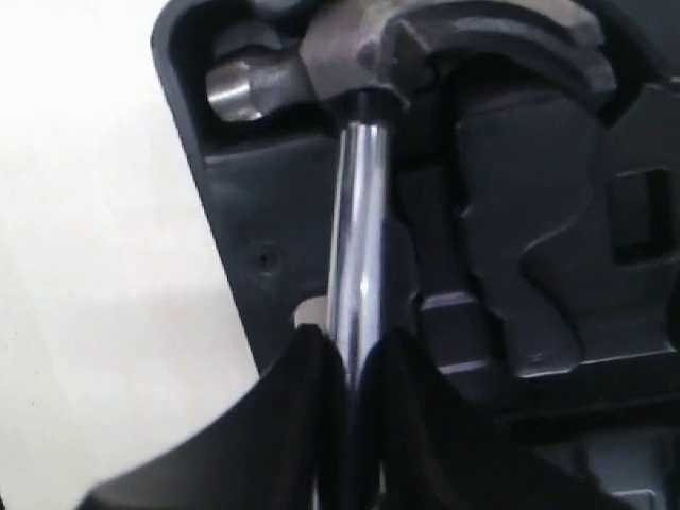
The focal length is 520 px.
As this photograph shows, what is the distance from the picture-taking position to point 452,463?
6.5cm

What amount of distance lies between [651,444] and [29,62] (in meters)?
0.240

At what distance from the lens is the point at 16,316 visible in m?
0.208

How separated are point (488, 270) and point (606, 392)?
2.66 inches

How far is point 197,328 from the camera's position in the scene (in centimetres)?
20.1

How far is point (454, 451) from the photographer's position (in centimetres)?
6.9

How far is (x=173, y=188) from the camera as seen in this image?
0.185 m

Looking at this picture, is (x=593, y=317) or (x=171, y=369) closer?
(x=593, y=317)

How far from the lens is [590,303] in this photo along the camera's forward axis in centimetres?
16.0

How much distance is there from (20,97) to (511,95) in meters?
0.161

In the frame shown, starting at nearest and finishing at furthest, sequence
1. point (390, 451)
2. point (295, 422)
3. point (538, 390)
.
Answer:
point (295, 422) → point (390, 451) → point (538, 390)

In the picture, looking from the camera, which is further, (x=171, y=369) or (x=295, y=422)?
(x=171, y=369)

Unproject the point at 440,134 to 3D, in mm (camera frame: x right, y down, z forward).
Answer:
(28, -28, 146)

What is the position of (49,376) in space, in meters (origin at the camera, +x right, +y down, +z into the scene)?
(-0.117, 0.058, 0.215)

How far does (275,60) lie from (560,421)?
0.149 metres

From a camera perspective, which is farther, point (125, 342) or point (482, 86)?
point (125, 342)

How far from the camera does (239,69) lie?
142 millimetres

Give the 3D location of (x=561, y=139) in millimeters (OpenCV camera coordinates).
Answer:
(60, -25, 142)

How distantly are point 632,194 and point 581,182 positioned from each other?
2.3 cm

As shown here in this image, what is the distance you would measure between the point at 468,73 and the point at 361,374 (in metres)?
0.087

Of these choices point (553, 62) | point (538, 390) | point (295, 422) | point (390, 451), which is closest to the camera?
point (295, 422)

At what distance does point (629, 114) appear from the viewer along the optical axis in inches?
5.64

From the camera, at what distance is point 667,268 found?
156mm
